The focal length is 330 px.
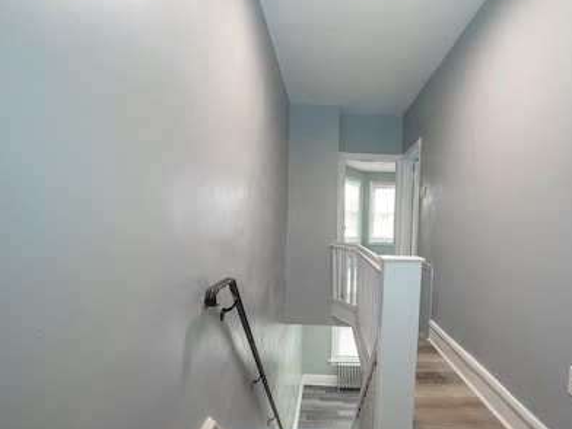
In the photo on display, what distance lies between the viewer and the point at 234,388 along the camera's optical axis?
1984mm

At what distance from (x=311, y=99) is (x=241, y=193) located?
2.71 metres

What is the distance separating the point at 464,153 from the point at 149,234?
7.75 feet

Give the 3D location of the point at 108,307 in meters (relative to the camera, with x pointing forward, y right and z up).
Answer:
(0.89, -0.44, -0.24)

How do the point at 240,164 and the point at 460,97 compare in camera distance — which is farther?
the point at 460,97

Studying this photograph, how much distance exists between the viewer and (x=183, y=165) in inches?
52.3

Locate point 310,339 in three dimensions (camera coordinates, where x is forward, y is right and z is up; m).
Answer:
(6.77, 0.56, -2.65)

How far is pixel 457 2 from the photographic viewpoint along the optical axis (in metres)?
2.35

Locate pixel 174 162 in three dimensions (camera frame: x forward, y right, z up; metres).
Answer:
(1.26, -0.38, 0.18)

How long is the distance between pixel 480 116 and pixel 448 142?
2.01 ft

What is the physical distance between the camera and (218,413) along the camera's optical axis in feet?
5.55

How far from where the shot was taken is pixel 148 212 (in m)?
1.08

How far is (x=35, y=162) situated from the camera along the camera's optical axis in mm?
708

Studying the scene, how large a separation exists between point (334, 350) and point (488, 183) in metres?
5.61

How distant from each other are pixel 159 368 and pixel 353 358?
6316 millimetres

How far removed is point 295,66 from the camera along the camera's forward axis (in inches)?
143

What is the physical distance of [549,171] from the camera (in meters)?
1.47

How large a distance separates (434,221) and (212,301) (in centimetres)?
244

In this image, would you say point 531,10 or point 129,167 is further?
point 531,10

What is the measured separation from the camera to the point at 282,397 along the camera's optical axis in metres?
4.32

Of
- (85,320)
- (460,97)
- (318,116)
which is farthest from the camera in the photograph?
(318,116)

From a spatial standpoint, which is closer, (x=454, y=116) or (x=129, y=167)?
(x=129, y=167)

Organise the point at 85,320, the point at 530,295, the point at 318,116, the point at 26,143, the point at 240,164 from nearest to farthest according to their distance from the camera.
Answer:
the point at 26,143 < the point at 85,320 < the point at 530,295 < the point at 240,164 < the point at 318,116
